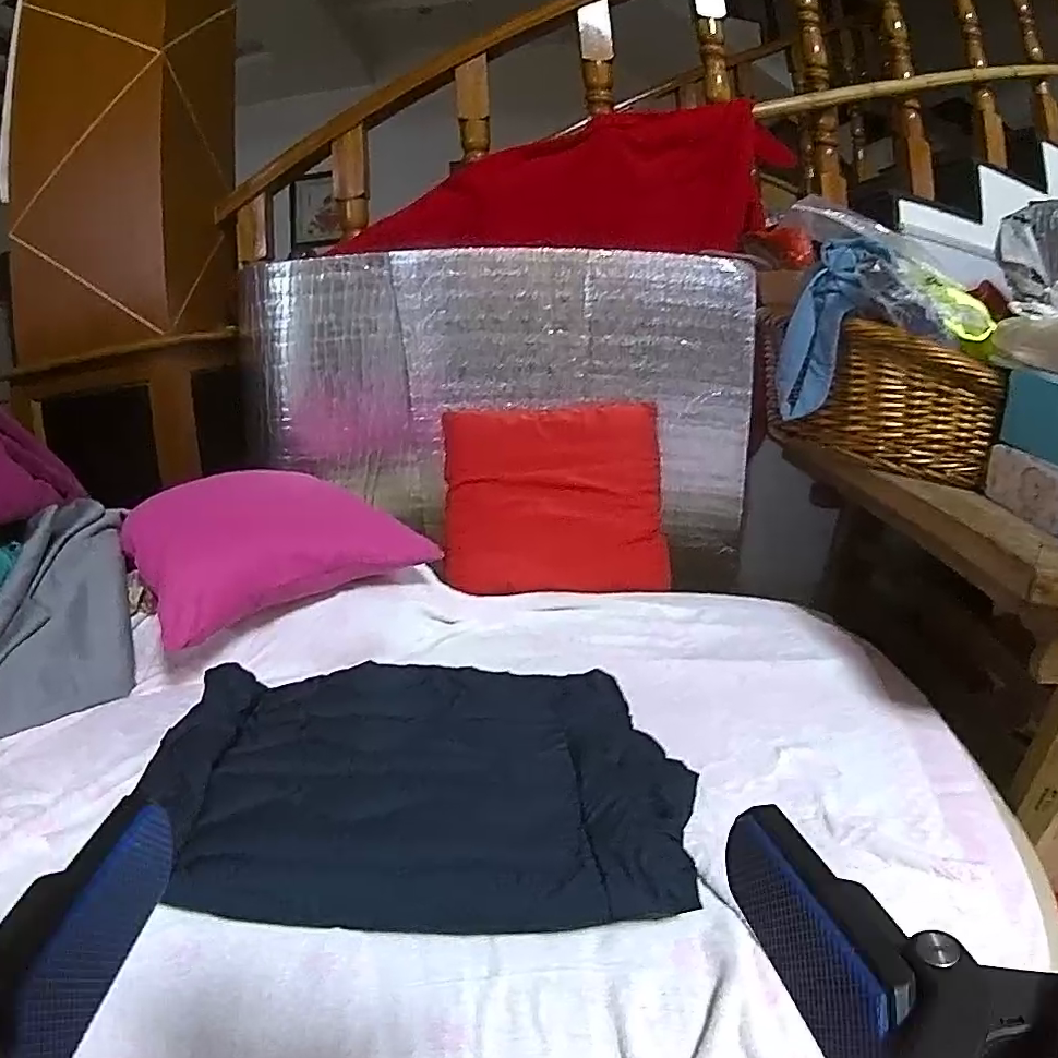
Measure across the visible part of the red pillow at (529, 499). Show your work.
True span ≈ 39.6 cm
Edges: (444, 503), (661, 495)
Span in pixels = sqrt((661 - 444)^2 + (503 - 495)^2) = 217 px
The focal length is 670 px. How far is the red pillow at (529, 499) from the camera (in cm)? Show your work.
Depth = focal length * true span / span in pixels = 670 * 39.6 / 217 = 122.3 cm
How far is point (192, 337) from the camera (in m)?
1.087
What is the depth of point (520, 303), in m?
1.167
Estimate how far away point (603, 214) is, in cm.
108.2
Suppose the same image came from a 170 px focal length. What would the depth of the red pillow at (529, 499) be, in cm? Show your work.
Depth = focal length * true span / span in pixels = 170 * 39.6 / 217 = 31.0 cm
